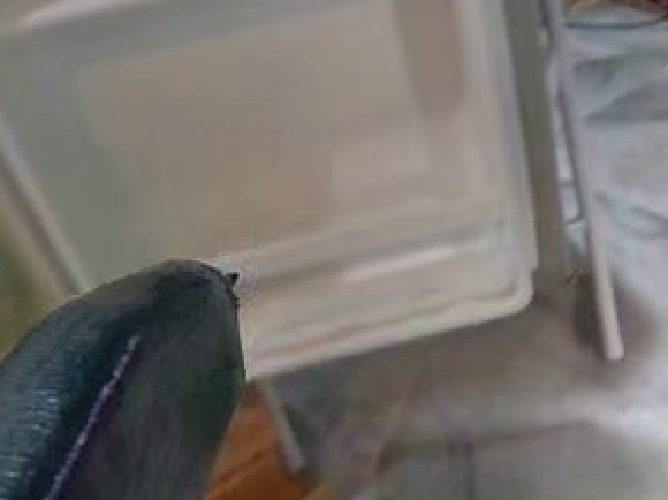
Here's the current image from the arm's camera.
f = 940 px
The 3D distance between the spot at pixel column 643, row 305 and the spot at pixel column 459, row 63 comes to fifty-three centimetres.
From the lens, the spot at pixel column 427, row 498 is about one hundred one centimetres away.
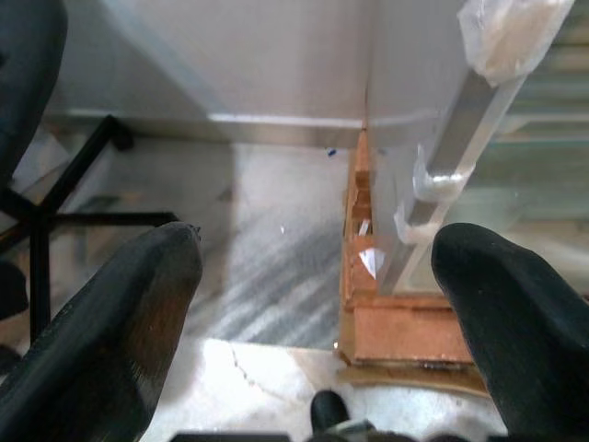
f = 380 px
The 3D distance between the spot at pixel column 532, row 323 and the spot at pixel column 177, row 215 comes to eighty-eight centimetres.
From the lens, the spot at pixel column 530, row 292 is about seven centimetres away.
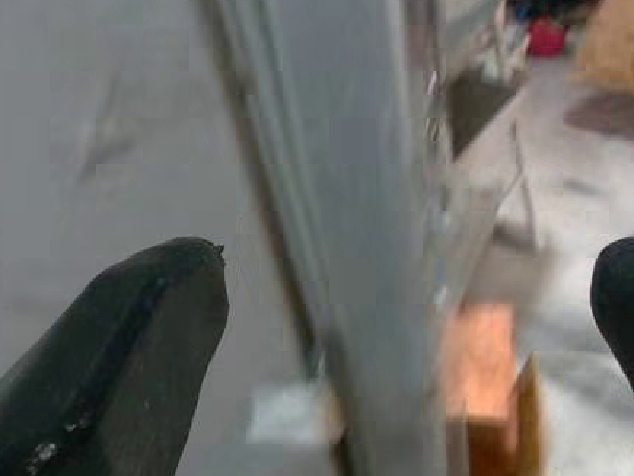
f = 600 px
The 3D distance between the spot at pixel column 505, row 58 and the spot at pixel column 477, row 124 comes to twenty-one centimetres.
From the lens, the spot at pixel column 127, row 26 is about fourteen centimetres away.
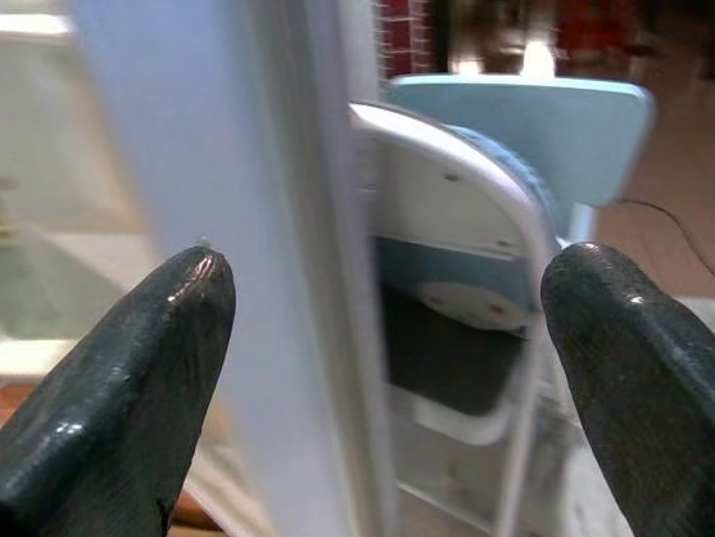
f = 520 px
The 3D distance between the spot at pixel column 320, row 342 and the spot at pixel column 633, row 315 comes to twenty-nine centimetres.
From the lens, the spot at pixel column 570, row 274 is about nine centimetres away.
